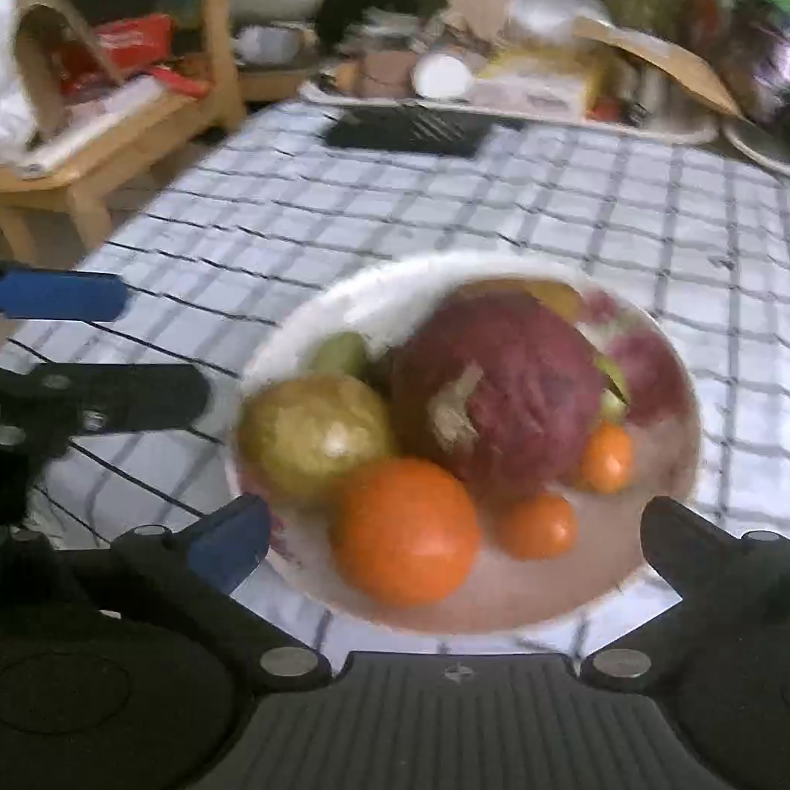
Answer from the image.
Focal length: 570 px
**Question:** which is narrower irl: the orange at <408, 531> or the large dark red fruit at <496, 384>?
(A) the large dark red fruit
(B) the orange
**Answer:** (B) the orange

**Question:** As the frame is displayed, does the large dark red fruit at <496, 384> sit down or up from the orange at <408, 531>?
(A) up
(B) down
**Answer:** (A) up

